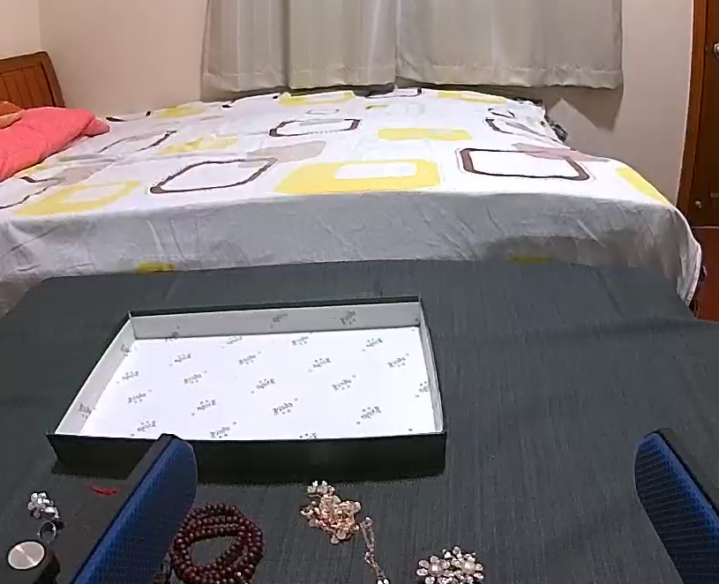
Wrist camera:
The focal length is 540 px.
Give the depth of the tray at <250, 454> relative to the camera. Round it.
15 inches.
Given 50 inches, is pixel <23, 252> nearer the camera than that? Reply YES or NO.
YES.
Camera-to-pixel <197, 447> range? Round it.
15 inches.
